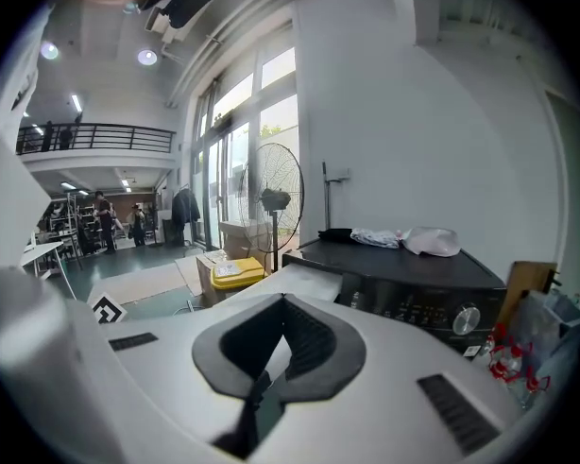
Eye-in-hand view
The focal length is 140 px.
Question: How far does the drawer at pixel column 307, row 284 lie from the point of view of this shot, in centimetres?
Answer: 34.8 centimetres

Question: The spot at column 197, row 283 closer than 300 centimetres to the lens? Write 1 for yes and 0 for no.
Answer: 1

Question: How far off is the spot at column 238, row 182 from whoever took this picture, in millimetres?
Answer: 2196 millimetres

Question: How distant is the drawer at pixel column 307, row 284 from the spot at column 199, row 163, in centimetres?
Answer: 410.5 centimetres

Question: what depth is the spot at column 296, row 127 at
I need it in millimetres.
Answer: 1493 millimetres

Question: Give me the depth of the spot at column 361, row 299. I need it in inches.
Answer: 11.5 inches

